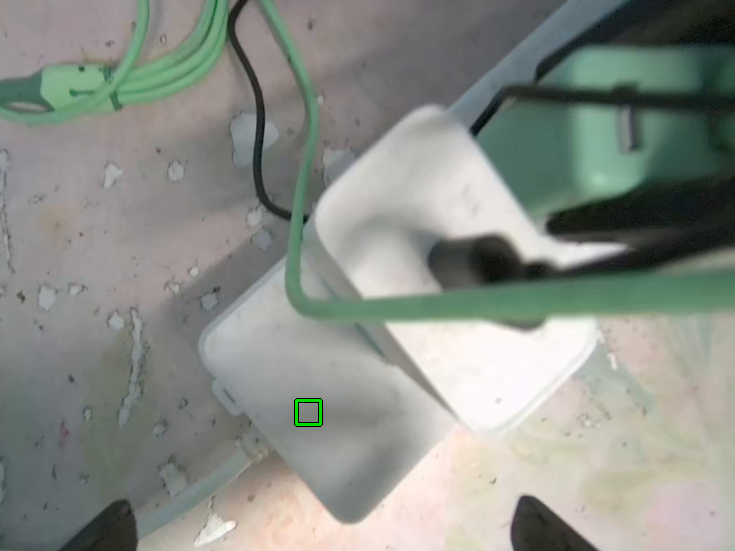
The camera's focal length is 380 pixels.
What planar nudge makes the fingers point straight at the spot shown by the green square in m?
left: 0.003 m, up: 0.001 m
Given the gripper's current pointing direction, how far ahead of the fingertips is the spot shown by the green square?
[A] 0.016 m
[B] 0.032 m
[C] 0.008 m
B
